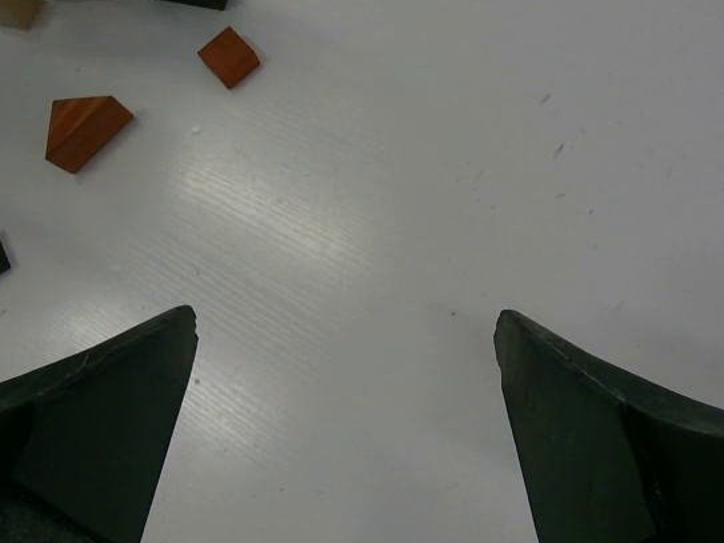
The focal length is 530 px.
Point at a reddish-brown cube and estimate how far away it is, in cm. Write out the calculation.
Pixel: (228, 56)
Opposite edges: (213, 38), (246, 76)
Size in the image = √((246 - 213)² + (76 - 38)²) = 50 px
Actual size ≈ 3.3 cm
Depth = focal length × actual size / size in the image = 530 × 3.3 / 50 = 35.0 cm
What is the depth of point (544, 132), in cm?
33.1
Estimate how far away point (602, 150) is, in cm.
32.4
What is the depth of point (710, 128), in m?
0.32
